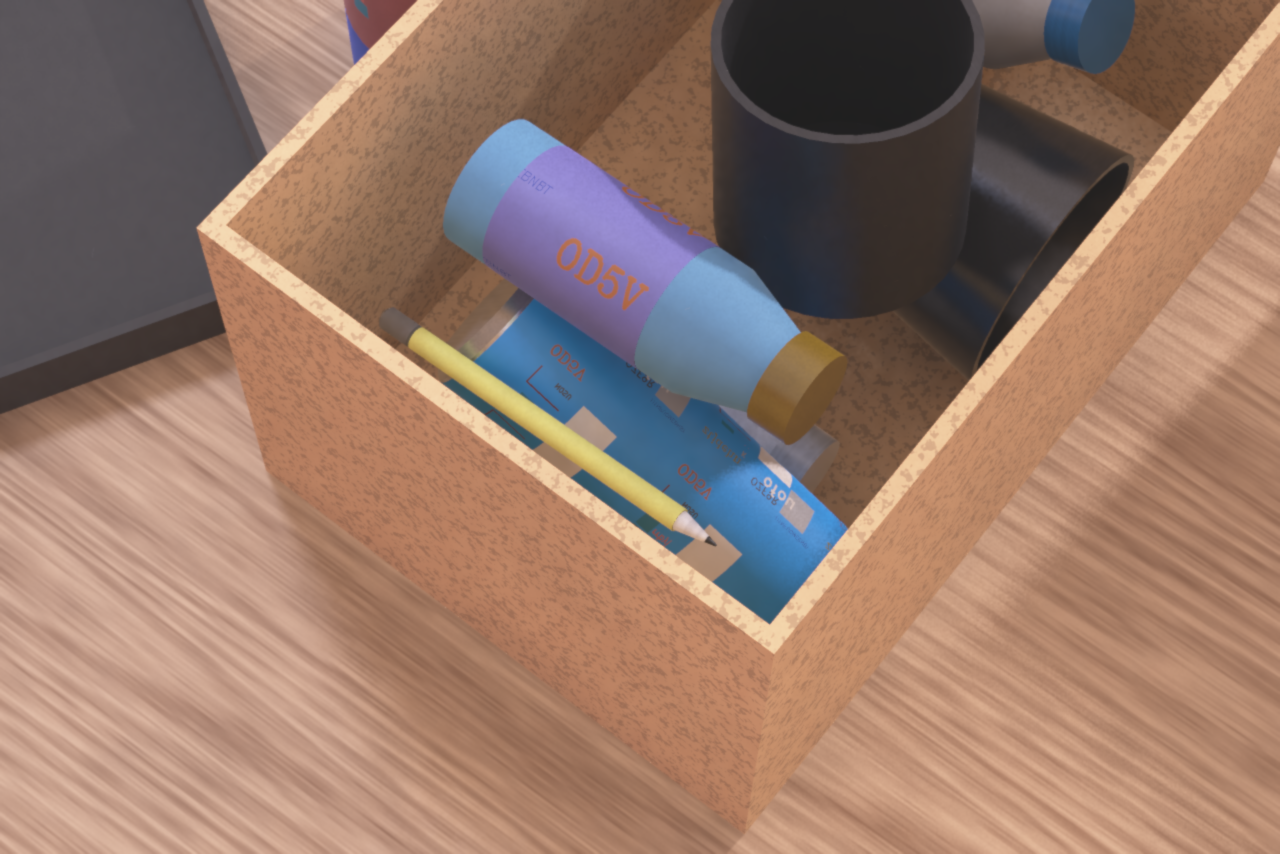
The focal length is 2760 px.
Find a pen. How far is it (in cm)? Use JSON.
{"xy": [541, 424], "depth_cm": 80.3}
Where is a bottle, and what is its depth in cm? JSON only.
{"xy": [638, 281], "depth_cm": 77.5}
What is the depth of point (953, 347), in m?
0.882
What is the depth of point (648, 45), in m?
0.960
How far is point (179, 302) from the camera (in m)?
0.939
